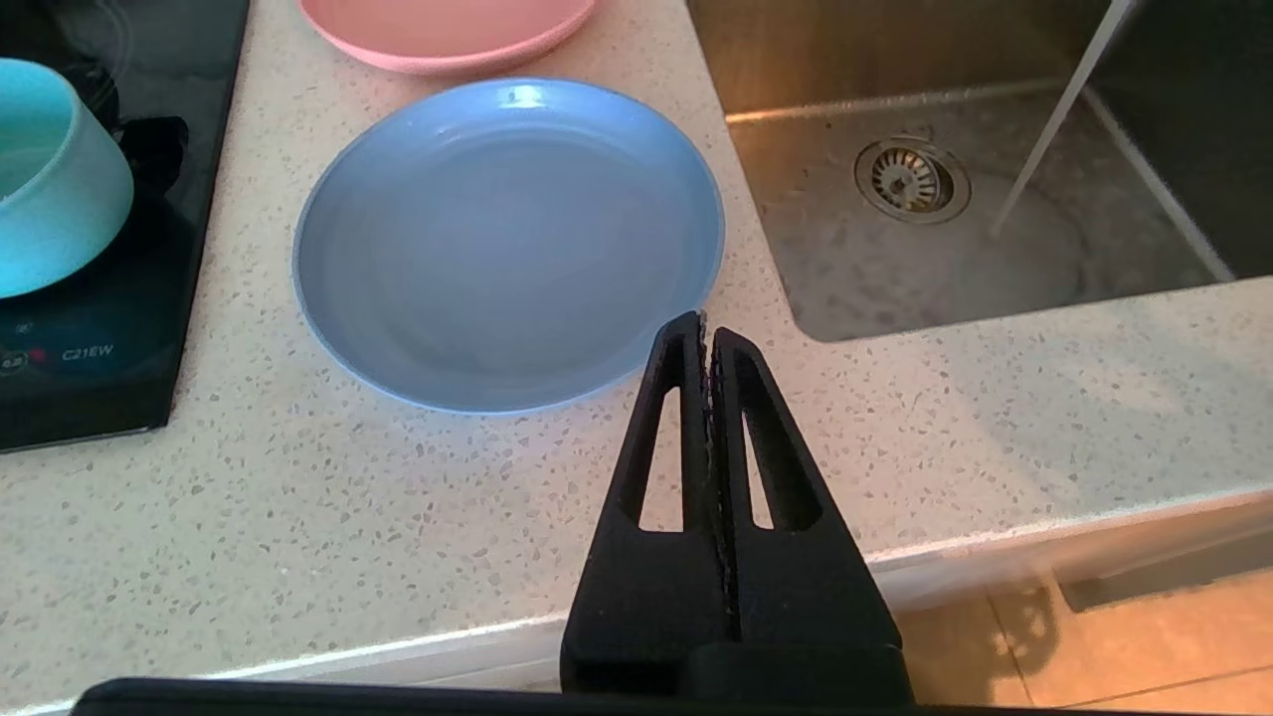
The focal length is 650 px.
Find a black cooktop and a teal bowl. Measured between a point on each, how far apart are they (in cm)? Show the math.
Black cooktop: pixel (90, 348), depth ≈ 28.4 cm
Teal bowl: pixel (56, 189), depth ≈ 26.8 cm
Offset in the image plane ≈ 6.6 cm
Depth offset = 28.4 − 26.8 = 1.6 cm
Straight-line distance = √(offset in the image plane² + depth offset²) = √(6.6² + 1.6²) = 6.8 cm
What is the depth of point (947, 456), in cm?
27.9
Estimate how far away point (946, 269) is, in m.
0.590
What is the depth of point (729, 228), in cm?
33.3
